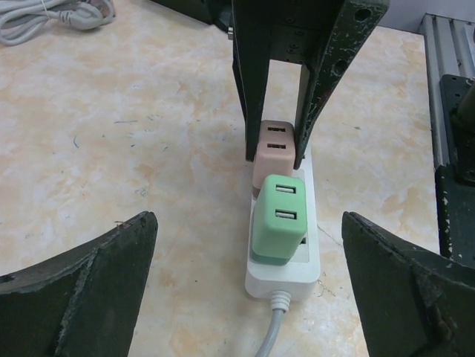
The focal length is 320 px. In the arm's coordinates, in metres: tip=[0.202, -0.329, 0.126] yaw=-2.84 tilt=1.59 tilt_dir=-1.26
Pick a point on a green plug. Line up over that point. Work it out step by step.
Green plug: pixel (278, 219)
Spot straight below the gripper: (244, 308)
Offset right in the image ≈ 0.018 m
Offset up in the image ≈ 0.016 m
Image right, in the arm's axes = (cos(yaw), sin(yaw)) = (cos(-2.84), sin(-2.84)) = (-0.955, -0.297)
Image up, in the arm's axes = (-sin(yaw), cos(yaw)) = (0.297, -0.955)
Move = offset right × image right + offset up × image up = 0.018 × (-0.955, -0.297) + 0.016 × (0.297, -0.955) = (-0.012, -0.021) m
New position = tip + move = (0.202, -0.329) + (-0.012, -0.021) = (0.190, -0.350) m
Length of the move = √((-0.012)² + (-0.021)²) = 0.024 m
Lined up already (within 0.02 m)? 0.024 ≥ 0.02, so no
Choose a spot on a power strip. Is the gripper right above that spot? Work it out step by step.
Power strip: pixel (292, 278)
Spot straight below the gripper: (244, 308)
Offset right in the image ≈ 0.030 m
Offset up in the image ≈ 0.006 m
Image right, in the arm's axes = (cos(yaw), sin(yaw)) = (cos(-2.84), sin(-2.84)) = (-0.955, -0.297)
Image up, in the arm's axes = (-sin(yaw), cos(yaw)) = (0.297, -0.955)
Move = offset right × image right + offset up × image up = 0.030 × (-0.955, -0.297) + 0.006 × (0.297, -0.955) = (-0.027, -0.015) m
New position = tip + move = (0.202, -0.329) + (-0.027, -0.015) = (0.175, -0.344) m
Length of the move = √((-0.027)² + (-0.015)²) = 0.031 m
Lined up (within 0.02 m)? 0.031 ≥ 0.02, so no
